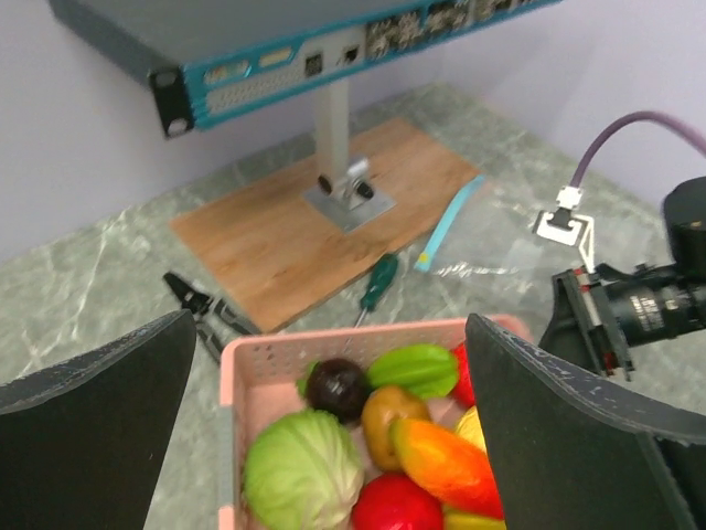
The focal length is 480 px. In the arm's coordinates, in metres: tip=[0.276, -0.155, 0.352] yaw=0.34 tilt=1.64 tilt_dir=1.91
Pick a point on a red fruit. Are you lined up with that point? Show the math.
Red fruit: pixel (395, 507)
Spot straight below the gripper: below the picture
Error right in the picture ≈ 0.063 m
Error up in the picture ≈ 0.025 m
Picture right, in the arm's axes = (cos(yaw), sin(yaw)) = (cos(0.34), sin(0.34)) = (0.943, 0.333)
Picture up, in the arm's axes = (-sin(yaw), cos(yaw)) = (-0.333, 0.943)
Move = error right × picture right + error up × picture up = 0.063 × (0.943, 0.333) + 0.025 × (-0.333, 0.943) = (0.051, 0.045) m
Target = tip + move = (0.276, -0.155) + (0.051, 0.045) = (0.327, -0.110) m
Distance to move = √(0.051² + 0.045²) = 0.068 m
Lined up (within 0.02 m)? 0.068 ≥ 0.02, so no
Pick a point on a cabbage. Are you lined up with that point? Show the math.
Cabbage: pixel (305, 469)
Spot straight below the gripper: below the picture
Error right in the picture ≈ -0.008 m
Error up in the picture ≈ 0.046 m
Picture right, in the arm's axes = (cos(yaw), sin(yaw)) = (cos(0.34), sin(0.34)) = (0.943, 0.333)
Picture up, in the arm's axes = (-sin(yaw), cos(yaw)) = (-0.333, 0.943)
Move = error right × picture right + error up × picture up = -0.008 × (0.943, 0.333) + 0.046 × (-0.333, 0.943) = (-0.023, 0.041) m
Target = tip + move = (0.276, -0.155) + (-0.023, 0.041) = (0.253, -0.114) m
Distance to move = √((-0.023)² + 0.041²) = 0.047 m
Lined up (within 0.02 m)? 0.047 ≥ 0.02, so no
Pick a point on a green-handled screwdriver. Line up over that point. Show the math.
Green-handled screwdriver: pixel (385, 267)
Spot straight below the gripper: below the picture
Error right in the picture ≈ 0.073 m
Error up in the picture ≈ 0.312 m
Picture right, in the arm's axes = (cos(yaw), sin(yaw)) = (cos(0.34), sin(0.34)) = (0.943, 0.333)
Picture up, in the arm's axes = (-sin(yaw), cos(yaw)) = (-0.333, 0.943)
Move = error right × picture right + error up × picture up = 0.073 × (0.943, 0.333) + 0.312 × (-0.333, 0.943) = (-0.035, 0.319) m
Target = tip + move = (0.276, -0.155) + (-0.035, 0.319) = (0.241, 0.164) m
Distance to move = √((-0.035)² + 0.319²) = 0.321 m
Lined up before moving (within 0.02 m)? 0.321 ≥ 0.02, so no
